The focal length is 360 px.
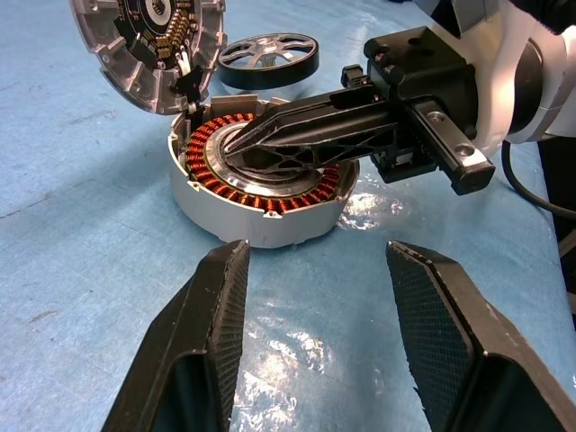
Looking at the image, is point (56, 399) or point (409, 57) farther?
point (409, 57)

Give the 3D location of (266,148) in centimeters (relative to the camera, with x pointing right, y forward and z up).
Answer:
(-0.9, 15.4, 3.1)

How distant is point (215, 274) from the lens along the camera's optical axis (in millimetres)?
81

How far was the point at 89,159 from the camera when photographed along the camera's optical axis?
0.19 meters

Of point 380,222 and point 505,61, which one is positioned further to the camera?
point 380,222

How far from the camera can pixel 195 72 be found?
0.18m

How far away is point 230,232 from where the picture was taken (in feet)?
0.51

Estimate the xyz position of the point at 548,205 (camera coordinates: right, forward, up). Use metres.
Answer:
(0.179, 0.240, 0.010)

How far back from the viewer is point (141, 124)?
0.724 ft

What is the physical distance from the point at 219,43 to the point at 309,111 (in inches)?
2.89

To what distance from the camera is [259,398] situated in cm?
12.2

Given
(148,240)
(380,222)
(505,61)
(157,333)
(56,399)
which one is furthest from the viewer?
(380,222)

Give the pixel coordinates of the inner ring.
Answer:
(214, 155)

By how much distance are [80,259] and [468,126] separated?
174mm

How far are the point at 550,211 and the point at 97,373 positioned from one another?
278 mm

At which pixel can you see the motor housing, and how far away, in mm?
(261, 225), 150 mm

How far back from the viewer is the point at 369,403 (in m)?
0.13

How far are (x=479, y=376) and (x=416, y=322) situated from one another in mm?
25

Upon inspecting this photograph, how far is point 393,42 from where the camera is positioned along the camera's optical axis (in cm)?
15.9
